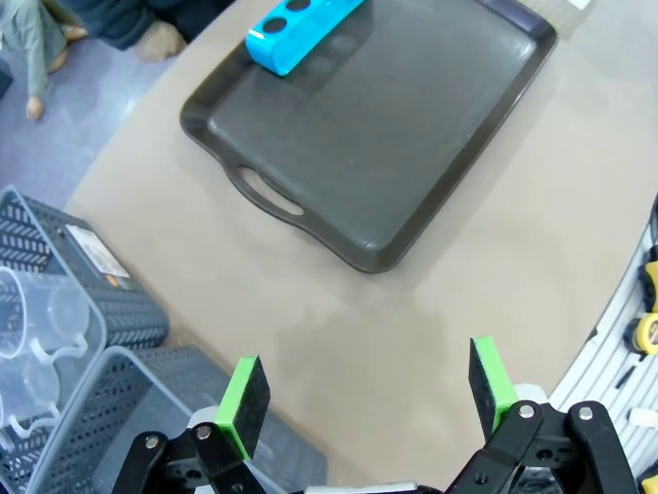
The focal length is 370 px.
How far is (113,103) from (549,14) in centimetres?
176.6

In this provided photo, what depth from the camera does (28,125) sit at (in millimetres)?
1528

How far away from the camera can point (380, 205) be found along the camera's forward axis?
0.366 metres

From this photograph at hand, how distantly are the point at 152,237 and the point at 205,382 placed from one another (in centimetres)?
18.0

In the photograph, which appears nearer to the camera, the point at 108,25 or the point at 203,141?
the point at 203,141

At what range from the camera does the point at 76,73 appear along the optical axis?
1522 millimetres

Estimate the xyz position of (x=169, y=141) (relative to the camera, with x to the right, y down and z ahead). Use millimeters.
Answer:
(-193, -132, 400)

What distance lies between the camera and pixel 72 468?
0.972 ft

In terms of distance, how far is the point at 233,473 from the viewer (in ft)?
0.267

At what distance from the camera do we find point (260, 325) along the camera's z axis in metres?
0.369

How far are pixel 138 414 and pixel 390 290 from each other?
0.317 meters

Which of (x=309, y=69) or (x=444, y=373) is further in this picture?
(x=309, y=69)

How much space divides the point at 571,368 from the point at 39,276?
27.69 inches

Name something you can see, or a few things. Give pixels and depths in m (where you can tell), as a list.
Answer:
- dark tray (380,134): 0.373 m
- small blue four-hole rack (298,31): 0.348 m
- clear handled beaker (31,330)

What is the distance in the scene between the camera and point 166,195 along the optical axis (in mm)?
393

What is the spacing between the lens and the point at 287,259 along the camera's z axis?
373mm

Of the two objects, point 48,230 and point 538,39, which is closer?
point 48,230

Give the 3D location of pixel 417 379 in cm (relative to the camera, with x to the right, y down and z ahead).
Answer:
(8.5, 12.5, 34.9)
